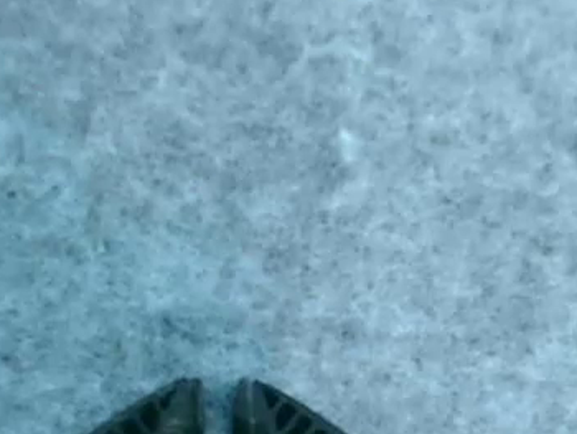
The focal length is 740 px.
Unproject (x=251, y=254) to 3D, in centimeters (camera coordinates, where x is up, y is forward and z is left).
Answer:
(-0.6, 11.8, 0.6)

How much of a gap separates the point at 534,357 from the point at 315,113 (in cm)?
5.6

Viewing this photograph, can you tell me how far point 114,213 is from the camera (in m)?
0.11

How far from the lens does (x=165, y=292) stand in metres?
0.12

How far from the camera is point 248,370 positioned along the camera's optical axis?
0.12 metres

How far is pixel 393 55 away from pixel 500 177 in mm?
27

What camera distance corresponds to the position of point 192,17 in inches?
4.50

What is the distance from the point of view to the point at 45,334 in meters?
0.11

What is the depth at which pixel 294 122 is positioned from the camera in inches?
4.63

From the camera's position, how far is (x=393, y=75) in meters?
0.12

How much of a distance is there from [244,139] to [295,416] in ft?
0.14

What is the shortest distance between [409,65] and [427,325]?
0.04m

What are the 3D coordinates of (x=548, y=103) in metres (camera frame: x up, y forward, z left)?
(0.018, 0.125, -0.042)

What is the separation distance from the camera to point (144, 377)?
116mm

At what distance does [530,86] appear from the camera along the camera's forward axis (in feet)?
0.41

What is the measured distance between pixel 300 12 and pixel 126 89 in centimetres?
2.9

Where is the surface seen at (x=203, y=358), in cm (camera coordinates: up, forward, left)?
(-2.3, 11.7, 1.4)

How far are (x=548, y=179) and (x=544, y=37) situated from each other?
0.02m
